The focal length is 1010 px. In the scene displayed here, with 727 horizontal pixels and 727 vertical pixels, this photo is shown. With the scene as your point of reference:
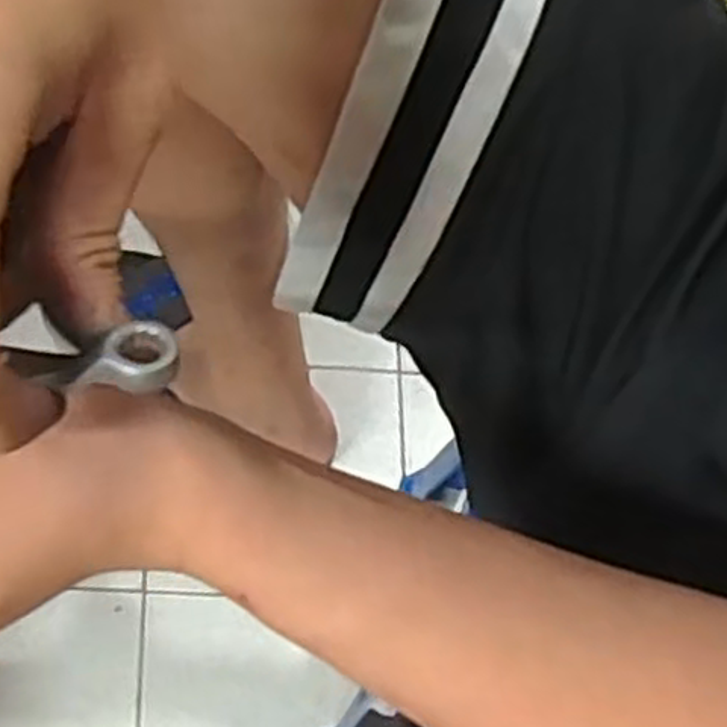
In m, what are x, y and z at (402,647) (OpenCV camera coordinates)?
(0.009, 0.070, 0.244)

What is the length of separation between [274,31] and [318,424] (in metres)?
0.36

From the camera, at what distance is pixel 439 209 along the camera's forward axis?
440 millimetres

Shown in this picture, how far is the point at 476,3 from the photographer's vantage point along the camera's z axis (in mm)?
414

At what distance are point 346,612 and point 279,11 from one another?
0.27m

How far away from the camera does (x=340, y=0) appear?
0.42 m

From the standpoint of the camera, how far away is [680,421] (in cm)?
38.1

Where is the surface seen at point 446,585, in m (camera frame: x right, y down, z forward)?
(0.020, 0.054, 0.246)

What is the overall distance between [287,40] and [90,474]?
0.26 meters

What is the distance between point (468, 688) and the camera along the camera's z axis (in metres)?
0.24

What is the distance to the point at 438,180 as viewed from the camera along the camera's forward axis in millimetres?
433

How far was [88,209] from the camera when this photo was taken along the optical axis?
0.20m

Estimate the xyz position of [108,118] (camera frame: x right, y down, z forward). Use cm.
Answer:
(-4.8, -4.5, 19.4)

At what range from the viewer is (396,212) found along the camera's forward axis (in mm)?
446

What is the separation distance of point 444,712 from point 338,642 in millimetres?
33

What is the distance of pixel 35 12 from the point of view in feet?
0.54
